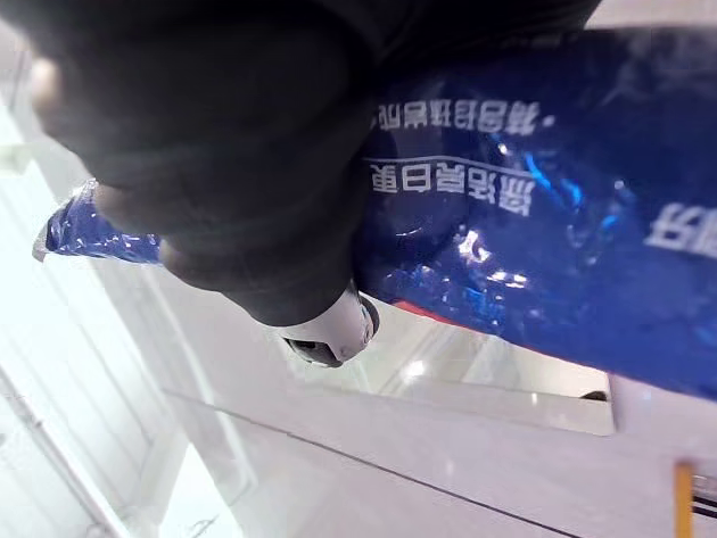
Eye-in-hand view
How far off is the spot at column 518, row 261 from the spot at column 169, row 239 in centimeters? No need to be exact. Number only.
7

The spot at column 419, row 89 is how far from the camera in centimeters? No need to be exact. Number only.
7

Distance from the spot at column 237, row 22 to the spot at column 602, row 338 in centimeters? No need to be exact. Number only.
8

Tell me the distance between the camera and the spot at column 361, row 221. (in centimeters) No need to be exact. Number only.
9

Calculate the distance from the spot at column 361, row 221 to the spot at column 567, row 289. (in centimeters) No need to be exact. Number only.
5

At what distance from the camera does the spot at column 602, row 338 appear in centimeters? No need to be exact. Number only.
7

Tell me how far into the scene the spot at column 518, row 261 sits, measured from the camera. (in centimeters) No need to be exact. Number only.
7

